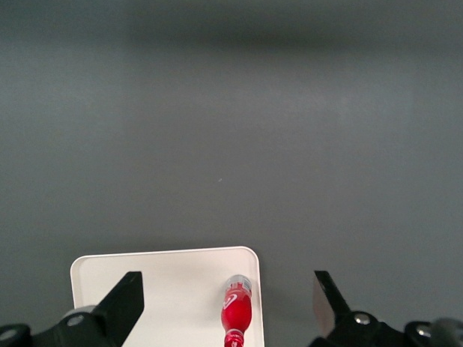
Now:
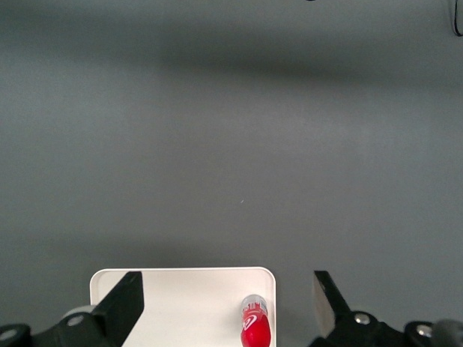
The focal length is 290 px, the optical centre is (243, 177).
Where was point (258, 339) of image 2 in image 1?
[237, 318]
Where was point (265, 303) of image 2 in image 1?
[249, 283]
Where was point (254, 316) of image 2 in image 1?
[234, 295]
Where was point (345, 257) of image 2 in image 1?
[329, 232]
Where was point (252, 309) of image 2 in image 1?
[233, 288]
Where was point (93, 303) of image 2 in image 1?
[75, 291]
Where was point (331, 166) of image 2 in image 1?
[310, 139]
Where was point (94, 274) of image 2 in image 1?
[73, 261]
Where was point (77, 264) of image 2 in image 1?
[57, 252]
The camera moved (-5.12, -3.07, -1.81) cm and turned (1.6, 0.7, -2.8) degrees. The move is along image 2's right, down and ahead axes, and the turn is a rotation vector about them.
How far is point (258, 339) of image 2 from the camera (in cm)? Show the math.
In image 1: (237, 318)
Lens distortion: small
Without the rotation = (237, 318) rotated by (-1.6, -0.7, 2.8) degrees = (226, 328)
Disparity in x = 226 - 258 = -32 px
Pixels from centre = 226 - 243 = -17 px
Depth = (focal length × move right - pixels from centre × move ahead) / disparity = (290 × (-5.12) - (-17) × (-1.81)) / (-32) = (-1484.8 - 30.77) / (-32) = -1515.57 / (-32) = 47.4 cm
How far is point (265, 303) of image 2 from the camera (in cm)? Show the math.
In image 1: (249, 283)
Lens distortion: small
Without the rotation = (249, 283) rotated by (-1.6, -0.7, 2.8) degrees = (240, 292)
Disparity in x = 240 - 265 = -25 px
Pixels from centre = 240 - 243 = -3 px
Depth = (focal length × move right - pixels from centre × move ahead) / disparity = (290 × (-5.12) - (-3) × (-1.81)) / (-25) = (-1484.8 - 5.43) / (-25) = -1490.23 / (-25) = 59.6 cm
